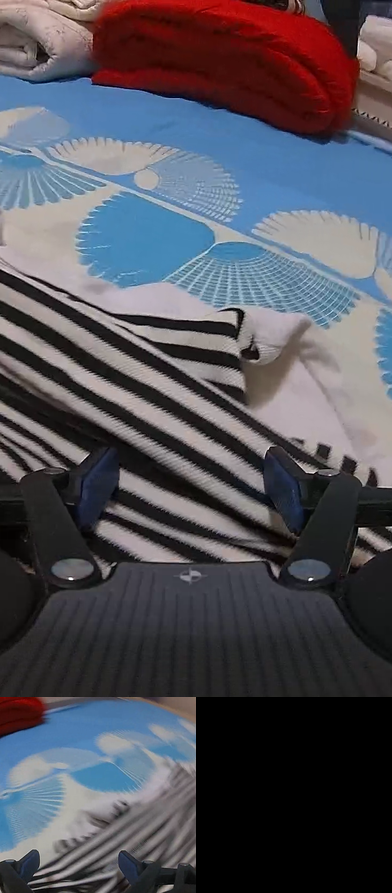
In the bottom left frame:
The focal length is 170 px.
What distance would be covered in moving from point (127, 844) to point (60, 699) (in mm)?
1303

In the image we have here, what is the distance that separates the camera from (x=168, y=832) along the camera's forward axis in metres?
0.323

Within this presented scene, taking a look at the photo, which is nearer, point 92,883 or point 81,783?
point 92,883

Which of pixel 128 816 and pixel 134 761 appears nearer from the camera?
pixel 128 816

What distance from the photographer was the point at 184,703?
1196 mm

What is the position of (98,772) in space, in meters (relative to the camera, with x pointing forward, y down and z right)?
(0.469, -0.064, 0.002)

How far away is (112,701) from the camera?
119.1 cm

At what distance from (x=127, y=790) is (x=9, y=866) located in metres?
0.361

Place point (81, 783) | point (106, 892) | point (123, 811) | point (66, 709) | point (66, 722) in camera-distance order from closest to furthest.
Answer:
point (106, 892), point (123, 811), point (81, 783), point (66, 722), point (66, 709)

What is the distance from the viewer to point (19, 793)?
0.397m

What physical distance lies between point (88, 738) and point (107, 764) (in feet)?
0.673

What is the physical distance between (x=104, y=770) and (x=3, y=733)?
1.767 feet

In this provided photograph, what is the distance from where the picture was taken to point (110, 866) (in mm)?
269

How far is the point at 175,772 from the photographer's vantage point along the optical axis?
492mm

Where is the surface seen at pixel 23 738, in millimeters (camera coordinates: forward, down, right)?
(662, -261, -325)

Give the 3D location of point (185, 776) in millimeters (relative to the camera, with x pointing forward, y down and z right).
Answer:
(476, -65, 278)

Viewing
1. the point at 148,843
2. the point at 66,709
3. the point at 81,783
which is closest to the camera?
the point at 148,843

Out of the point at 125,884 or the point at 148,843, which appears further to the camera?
the point at 148,843

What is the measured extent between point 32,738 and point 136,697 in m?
1.116

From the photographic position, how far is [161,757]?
0.558 m

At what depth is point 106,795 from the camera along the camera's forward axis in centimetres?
39.9

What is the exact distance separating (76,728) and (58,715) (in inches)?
10.77

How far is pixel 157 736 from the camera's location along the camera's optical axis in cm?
70.2
